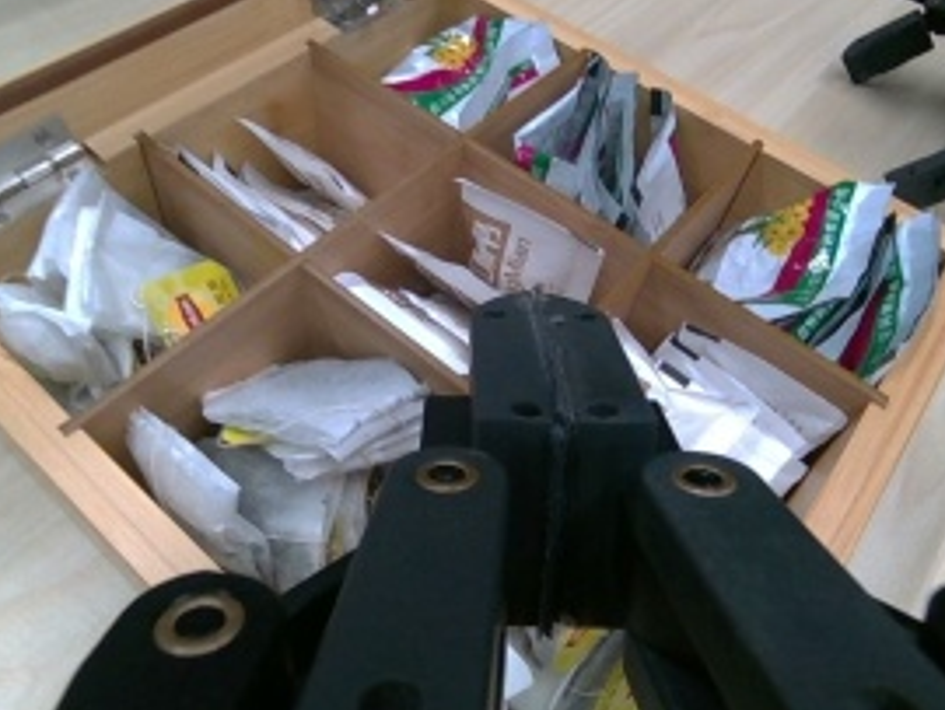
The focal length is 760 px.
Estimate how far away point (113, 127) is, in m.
0.229
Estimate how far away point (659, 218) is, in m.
0.259
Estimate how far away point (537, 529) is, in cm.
8.4
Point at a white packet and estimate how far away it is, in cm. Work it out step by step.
Pixel: (194, 487)
Edges: (129, 420), (270, 571)
Apparent size = √((270 − 129)² + (571 − 420)²) = 207 px
True size ≈ 4.9 cm
Depth = focal length × true size / apparent size = 760 × 4.9 / 207 = 18.0 cm
